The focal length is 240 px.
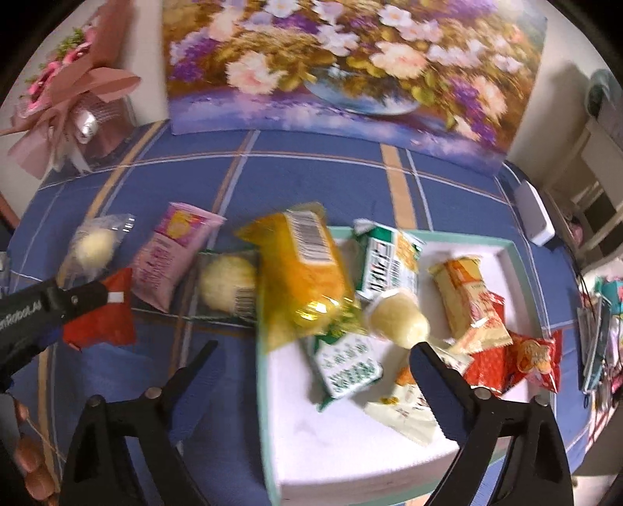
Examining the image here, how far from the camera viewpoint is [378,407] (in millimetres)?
153

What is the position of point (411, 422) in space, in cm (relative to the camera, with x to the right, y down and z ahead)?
(7.5, 11.5, 14.9)

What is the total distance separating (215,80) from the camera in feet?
0.81

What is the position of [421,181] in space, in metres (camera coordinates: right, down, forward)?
(0.149, -0.130, 0.295)

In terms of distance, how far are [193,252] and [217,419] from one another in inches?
5.76

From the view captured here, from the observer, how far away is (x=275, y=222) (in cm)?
15.9

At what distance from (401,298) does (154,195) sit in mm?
310

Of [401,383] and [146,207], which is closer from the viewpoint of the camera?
[401,383]

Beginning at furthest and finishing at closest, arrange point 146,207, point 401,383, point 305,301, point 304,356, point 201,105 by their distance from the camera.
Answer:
point 201,105
point 146,207
point 304,356
point 401,383
point 305,301

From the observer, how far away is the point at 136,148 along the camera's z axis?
299 mm

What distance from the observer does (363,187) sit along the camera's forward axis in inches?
10.82

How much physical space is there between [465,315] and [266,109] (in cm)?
36.5

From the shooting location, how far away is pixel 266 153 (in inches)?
11.50

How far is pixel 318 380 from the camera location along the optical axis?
174 millimetres

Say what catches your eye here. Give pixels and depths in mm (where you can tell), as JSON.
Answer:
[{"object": "blue tablecloth", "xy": [311, 182], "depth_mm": 271}, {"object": "floral painting", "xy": [343, 58]}, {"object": "pink ribbon bouquet", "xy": [74, 101]}]

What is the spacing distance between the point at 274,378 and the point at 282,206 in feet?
0.57

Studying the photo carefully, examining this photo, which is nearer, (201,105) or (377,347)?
(377,347)

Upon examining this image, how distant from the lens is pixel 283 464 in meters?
0.14
